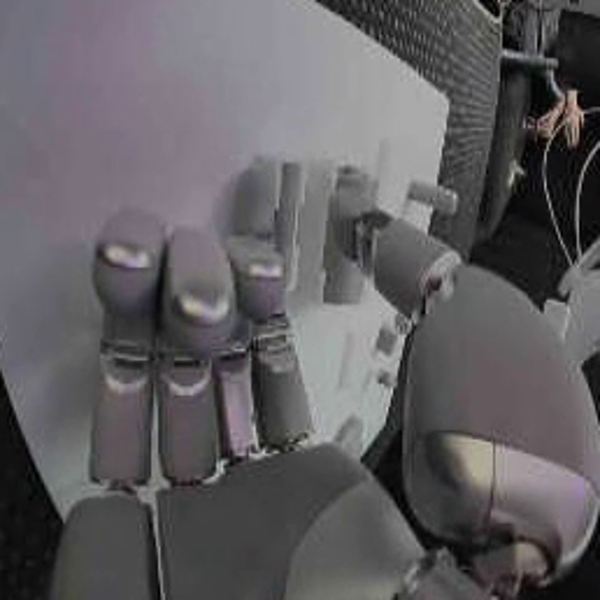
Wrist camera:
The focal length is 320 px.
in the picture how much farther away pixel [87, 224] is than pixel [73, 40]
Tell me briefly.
In this image, pixel [87, 224] is behind pixel [73, 40] by roughly 2 cm.
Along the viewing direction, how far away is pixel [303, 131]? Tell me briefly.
In this image, the depth of pixel [303, 131] is roughly 15 cm.
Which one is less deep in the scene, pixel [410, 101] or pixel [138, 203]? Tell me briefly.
Comparing pixel [410, 101] and pixel [138, 203], the smaller distance from the camera belongs to pixel [138, 203].
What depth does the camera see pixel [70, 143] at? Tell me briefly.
The estimated depth of pixel [70, 143] from the camera is 8 cm.
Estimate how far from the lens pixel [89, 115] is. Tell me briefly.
Pixel [89, 115] has a depth from the camera of 8 cm.
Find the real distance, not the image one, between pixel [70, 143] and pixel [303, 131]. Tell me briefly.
Measured point to point, pixel [70, 143] and pixel [303, 131] are 11 cm apart.
